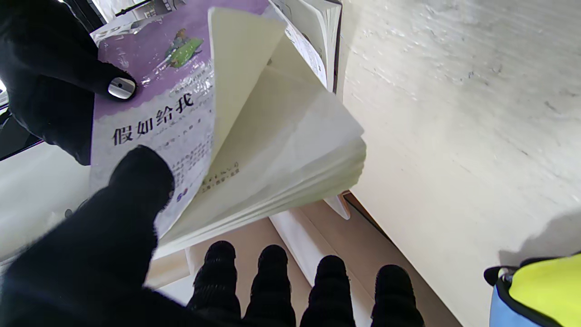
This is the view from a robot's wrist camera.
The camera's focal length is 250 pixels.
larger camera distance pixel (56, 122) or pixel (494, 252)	Pixel (494, 252).
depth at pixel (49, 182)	28.3 in.
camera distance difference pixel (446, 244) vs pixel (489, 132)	4.2 in.
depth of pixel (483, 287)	10.7 in.
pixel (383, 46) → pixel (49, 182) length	36.4 in.
